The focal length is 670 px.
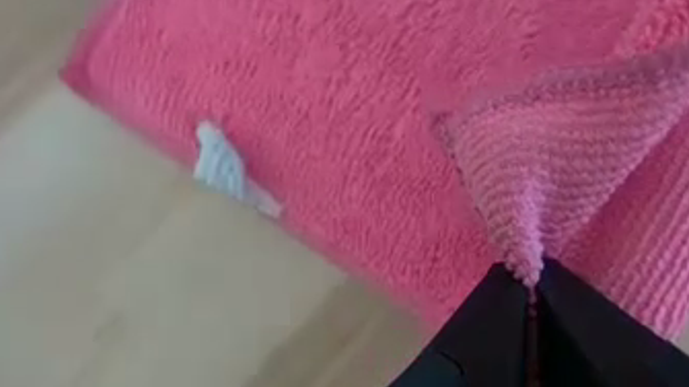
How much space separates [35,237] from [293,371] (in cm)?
7.7

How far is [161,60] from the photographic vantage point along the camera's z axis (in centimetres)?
18.2

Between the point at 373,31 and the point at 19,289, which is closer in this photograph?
the point at 373,31

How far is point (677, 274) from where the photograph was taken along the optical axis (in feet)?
0.412

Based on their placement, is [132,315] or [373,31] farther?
[132,315]

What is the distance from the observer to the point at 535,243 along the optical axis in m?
0.101

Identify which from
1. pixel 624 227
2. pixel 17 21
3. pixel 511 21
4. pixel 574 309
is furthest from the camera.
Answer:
pixel 17 21

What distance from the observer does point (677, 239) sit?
12.6 centimetres

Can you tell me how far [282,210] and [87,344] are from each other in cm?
6.6

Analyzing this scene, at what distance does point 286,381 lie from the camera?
0.195 metres

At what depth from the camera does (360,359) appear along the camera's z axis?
19.2 cm

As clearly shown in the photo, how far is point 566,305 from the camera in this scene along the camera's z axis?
8.3cm

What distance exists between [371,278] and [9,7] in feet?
0.382

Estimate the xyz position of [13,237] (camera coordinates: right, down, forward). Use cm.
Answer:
(-8.6, 1.2, 19.5)

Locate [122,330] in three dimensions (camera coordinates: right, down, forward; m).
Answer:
(-0.059, 0.037, 0.196)

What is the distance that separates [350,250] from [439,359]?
113 mm

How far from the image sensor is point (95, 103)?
18.7 cm
